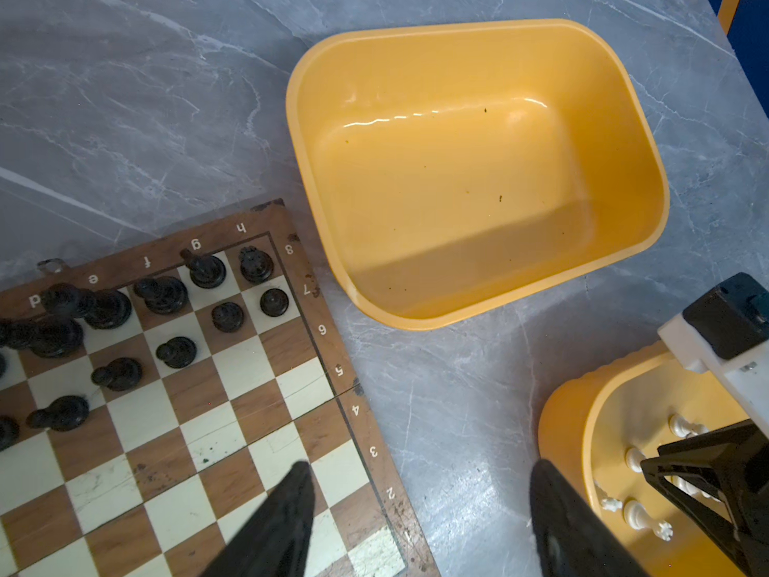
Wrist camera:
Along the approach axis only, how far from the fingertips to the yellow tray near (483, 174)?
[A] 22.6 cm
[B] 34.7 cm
A
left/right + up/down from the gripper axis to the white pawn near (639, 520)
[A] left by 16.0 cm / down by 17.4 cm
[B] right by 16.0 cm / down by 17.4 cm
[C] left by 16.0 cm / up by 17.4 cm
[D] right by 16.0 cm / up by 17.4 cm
B
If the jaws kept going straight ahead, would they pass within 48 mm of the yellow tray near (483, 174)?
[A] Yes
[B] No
B
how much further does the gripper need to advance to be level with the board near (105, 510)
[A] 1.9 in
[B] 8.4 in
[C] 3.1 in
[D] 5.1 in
A
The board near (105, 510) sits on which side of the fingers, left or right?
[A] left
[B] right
A
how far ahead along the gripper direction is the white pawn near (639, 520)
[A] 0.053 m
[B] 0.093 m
B
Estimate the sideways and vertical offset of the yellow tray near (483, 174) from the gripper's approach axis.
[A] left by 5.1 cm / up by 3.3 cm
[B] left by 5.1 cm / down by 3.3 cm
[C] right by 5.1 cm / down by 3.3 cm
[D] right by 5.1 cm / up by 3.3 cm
D
